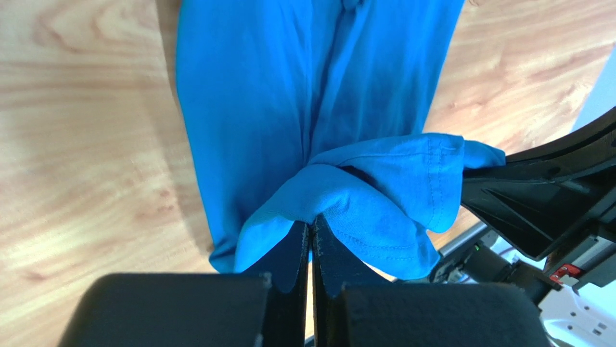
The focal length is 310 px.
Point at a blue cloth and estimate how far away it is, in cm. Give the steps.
Position in the image: (309, 73)
Endpoints: (189, 139), (462, 139)
Size in the image = 462 - 189 = 273 px
True size ≈ 16.1 cm
Depth = focal length * true size / size in the image = 310 * 16.1 / 273 = 18.3 cm
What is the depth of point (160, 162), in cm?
17.7
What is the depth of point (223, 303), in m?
0.031
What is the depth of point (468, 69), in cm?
30.1
